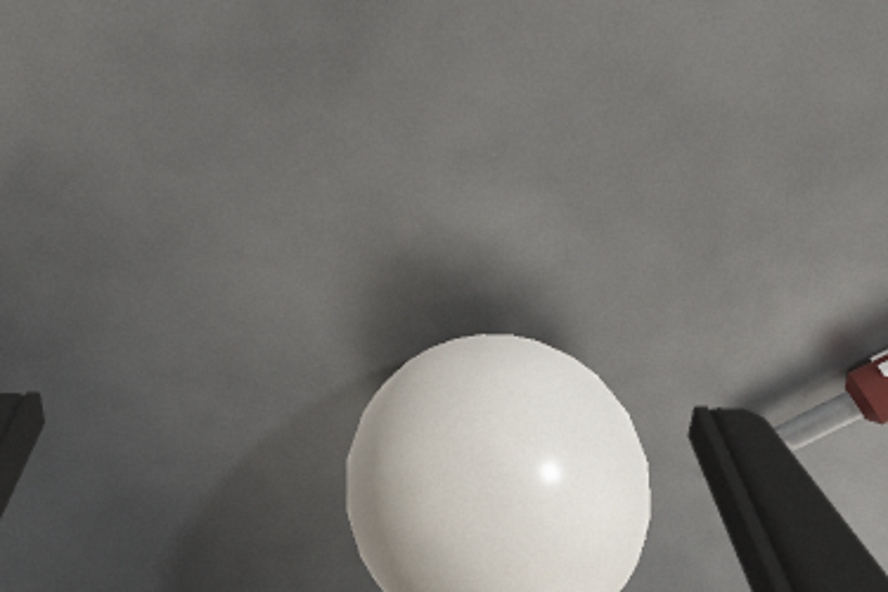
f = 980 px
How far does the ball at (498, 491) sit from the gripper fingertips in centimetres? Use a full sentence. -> Measured at the fingertips, my distance to the ball at (498, 491) is 12 centimetres.
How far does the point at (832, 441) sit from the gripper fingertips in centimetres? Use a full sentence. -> Measured at the fingertips, my distance to the point at (832, 441) is 24 centimetres.
